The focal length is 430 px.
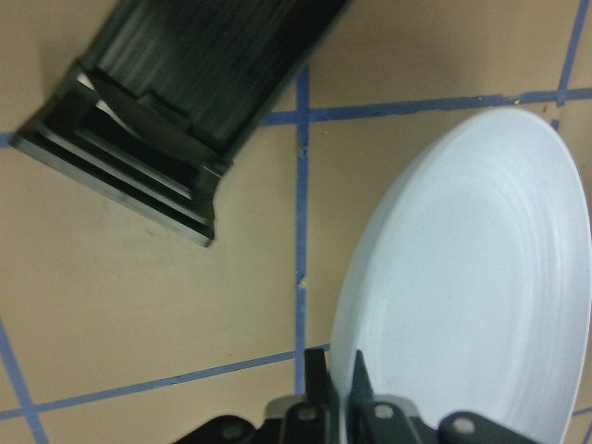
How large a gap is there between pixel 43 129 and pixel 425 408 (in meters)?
0.229

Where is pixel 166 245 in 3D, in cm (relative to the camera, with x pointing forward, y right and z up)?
(33.4, -10.2, -1.7)

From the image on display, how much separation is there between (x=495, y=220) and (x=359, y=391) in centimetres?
12.2

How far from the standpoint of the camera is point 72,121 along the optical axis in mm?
228

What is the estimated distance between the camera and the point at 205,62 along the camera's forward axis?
10.74 inches

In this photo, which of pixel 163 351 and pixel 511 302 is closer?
pixel 511 302

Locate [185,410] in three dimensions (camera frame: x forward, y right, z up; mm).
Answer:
(417, -110, -181)

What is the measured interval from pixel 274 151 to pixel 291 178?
0.088 feet

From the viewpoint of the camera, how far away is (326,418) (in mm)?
111

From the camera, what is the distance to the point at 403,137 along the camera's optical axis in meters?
0.353

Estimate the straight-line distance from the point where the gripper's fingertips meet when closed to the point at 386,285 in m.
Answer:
0.042

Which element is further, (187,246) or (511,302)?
(187,246)

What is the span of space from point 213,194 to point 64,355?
0.198m

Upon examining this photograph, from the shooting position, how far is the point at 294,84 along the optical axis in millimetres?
308

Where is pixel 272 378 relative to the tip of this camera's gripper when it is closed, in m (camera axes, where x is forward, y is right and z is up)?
(0.271, -0.039, -0.099)

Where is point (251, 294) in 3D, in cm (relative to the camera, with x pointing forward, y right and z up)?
(37.8, -4.2, -6.3)

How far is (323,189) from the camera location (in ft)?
1.156

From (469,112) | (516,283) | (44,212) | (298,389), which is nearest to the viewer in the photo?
(516,283)

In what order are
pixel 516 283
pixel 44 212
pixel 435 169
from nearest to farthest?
1. pixel 435 169
2. pixel 516 283
3. pixel 44 212

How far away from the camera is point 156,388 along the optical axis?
0.394 meters

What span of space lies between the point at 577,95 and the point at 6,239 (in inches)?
18.90

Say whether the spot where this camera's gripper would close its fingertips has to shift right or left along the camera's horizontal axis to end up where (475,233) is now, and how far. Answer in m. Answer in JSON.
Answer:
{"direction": "right", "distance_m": 0.070}

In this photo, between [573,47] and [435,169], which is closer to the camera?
[435,169]

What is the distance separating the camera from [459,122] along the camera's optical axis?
0.362 m

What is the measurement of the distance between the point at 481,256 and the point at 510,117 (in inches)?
2.66

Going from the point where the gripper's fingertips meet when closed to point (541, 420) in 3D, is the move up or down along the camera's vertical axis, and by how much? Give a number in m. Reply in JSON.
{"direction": "down", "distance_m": 0.048}

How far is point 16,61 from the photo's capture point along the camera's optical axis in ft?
0.830
